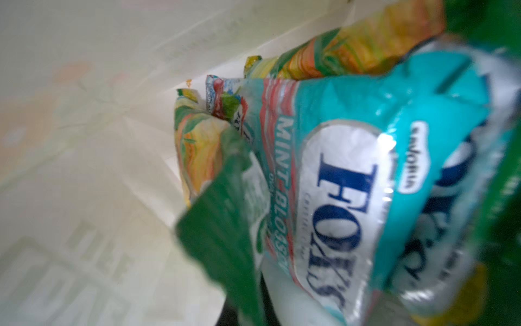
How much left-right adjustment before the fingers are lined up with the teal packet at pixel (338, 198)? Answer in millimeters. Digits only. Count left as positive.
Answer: -31
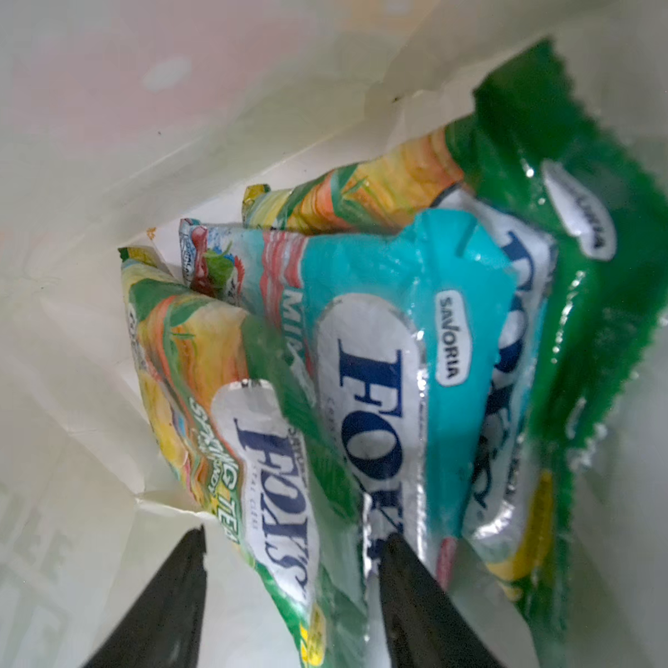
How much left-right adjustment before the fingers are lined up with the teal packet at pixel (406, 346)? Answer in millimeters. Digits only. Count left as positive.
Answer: -27
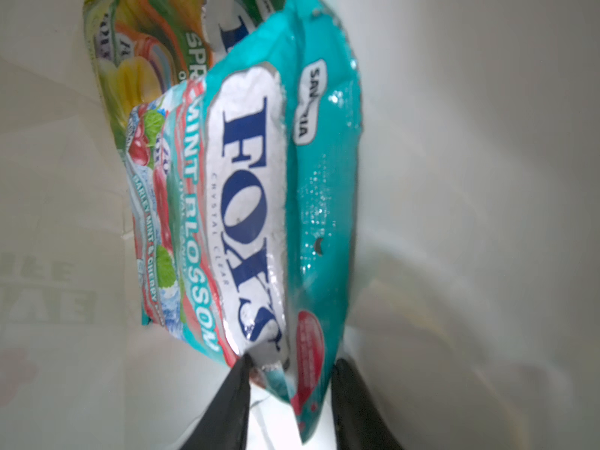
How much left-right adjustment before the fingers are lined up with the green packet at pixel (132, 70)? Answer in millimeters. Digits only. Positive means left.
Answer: 83
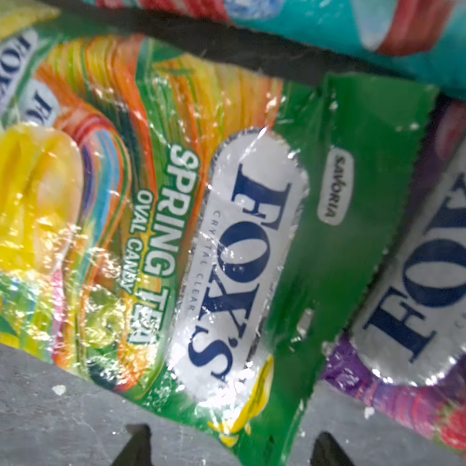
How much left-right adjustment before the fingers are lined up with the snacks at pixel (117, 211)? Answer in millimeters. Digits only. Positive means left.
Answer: 35
